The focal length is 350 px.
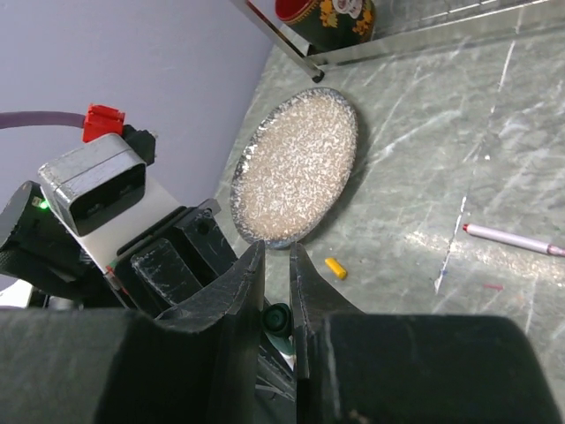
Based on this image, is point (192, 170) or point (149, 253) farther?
point (192, 170)

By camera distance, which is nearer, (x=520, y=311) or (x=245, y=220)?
(x=520, y=311)

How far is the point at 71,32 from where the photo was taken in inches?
22.14

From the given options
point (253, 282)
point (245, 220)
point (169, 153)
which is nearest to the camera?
point (253, 282)

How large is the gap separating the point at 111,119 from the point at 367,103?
390 mm

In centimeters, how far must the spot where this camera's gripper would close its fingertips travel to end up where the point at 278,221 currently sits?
38.8

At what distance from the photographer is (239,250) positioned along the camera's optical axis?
0.60m

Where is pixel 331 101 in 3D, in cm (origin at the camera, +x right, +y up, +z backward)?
(6.5, 16.8, -53.2)

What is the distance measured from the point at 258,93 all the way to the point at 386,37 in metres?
0.34

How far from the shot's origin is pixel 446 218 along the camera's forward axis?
0.36 meters

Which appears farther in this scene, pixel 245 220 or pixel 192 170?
pixel 192 170

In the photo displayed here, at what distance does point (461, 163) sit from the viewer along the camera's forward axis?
0.37 m

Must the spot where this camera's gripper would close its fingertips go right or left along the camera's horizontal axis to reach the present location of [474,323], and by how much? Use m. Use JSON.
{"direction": "right", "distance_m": 0.024}

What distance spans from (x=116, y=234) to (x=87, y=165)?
0.157 ft

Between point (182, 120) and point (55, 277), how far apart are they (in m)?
0.52

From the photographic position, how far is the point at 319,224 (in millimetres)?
487

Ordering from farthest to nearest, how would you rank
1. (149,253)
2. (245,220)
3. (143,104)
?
(143,104) > (245,220) > (149,253)

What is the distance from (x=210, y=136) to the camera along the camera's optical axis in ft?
2.42

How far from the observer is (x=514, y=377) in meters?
0.03

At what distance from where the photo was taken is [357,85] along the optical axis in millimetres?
526

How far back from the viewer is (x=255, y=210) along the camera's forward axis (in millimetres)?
589

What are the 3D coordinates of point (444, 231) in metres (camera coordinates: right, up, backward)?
(0.160, -0.022, -0.357)

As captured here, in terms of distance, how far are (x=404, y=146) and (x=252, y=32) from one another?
515 millimetres

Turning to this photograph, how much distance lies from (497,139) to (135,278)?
355mm

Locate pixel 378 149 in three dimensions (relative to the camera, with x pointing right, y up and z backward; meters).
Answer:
(0.117, 0.079, -0.455)

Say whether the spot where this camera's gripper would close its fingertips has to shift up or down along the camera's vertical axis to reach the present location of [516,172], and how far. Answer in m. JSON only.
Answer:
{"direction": "up", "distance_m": 0.054}

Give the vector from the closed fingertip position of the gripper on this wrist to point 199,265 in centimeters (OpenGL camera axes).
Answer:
(-4.7, -1.3, -5.1)
